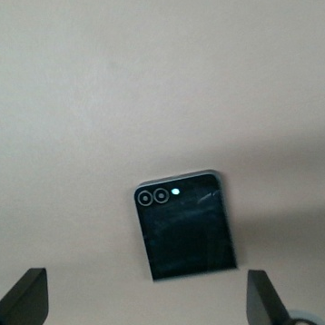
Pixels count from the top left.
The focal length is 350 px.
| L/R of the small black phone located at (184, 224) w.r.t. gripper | Right |
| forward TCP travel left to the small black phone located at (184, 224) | 0.125 meters |
